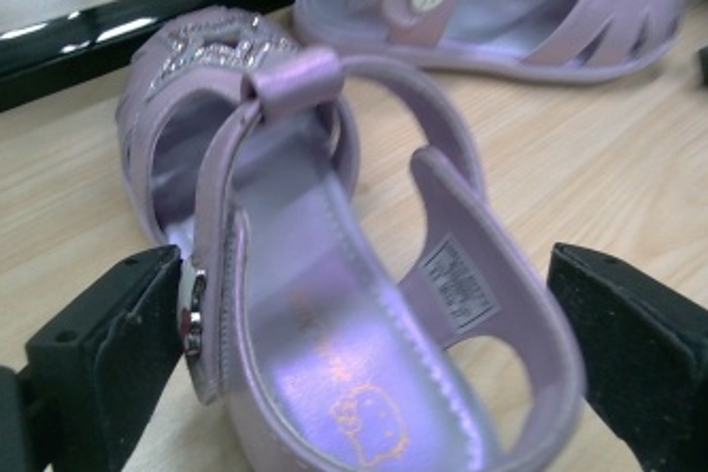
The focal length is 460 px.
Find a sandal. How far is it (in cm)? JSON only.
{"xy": [558, 32], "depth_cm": 18.6}
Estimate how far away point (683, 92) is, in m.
0.213
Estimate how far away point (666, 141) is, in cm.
19.2
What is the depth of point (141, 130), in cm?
12.0
